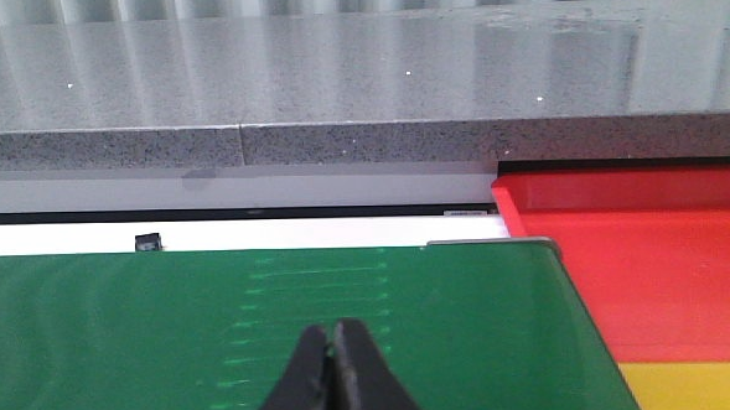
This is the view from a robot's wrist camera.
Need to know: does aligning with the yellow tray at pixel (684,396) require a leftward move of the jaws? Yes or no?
No
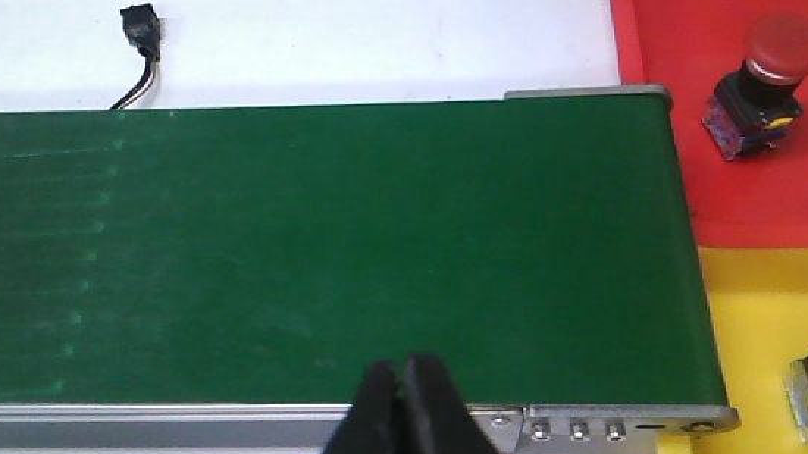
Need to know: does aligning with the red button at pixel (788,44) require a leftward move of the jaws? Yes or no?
No
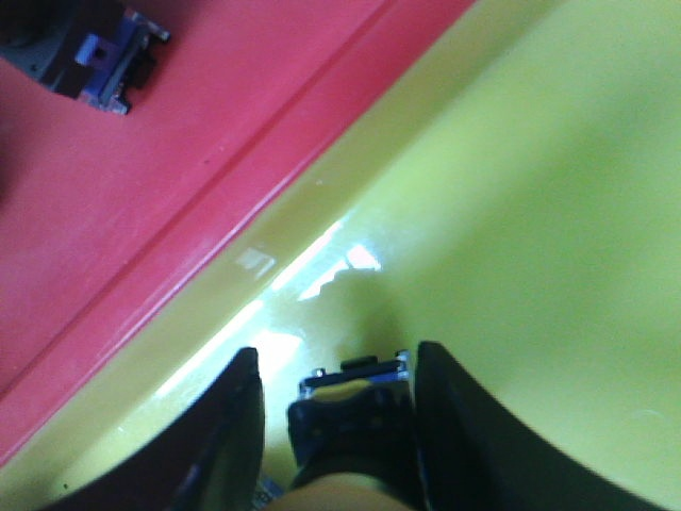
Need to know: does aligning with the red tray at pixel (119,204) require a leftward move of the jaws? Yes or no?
Yes
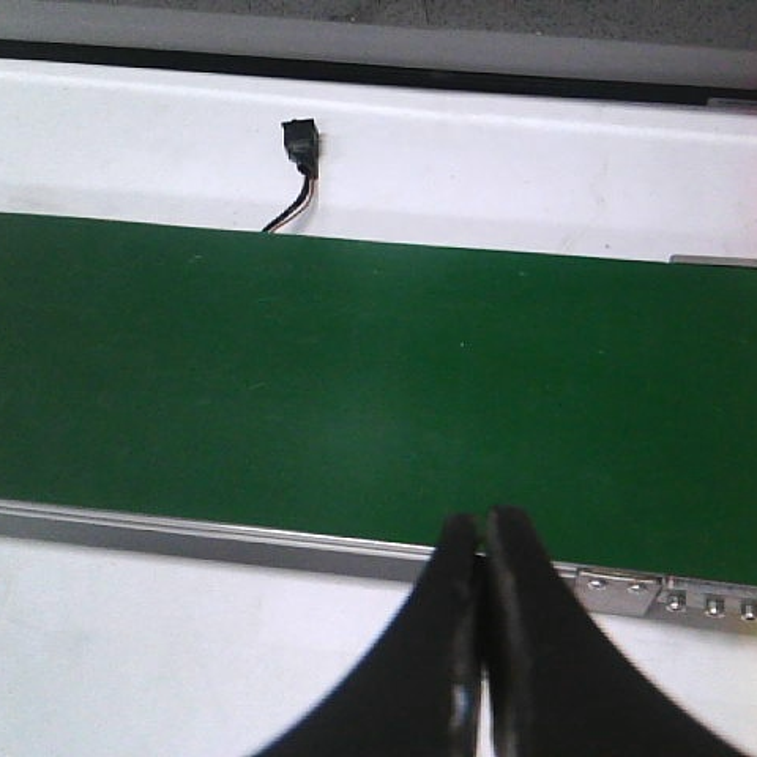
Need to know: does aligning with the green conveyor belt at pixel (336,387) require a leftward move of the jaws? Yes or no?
Yes
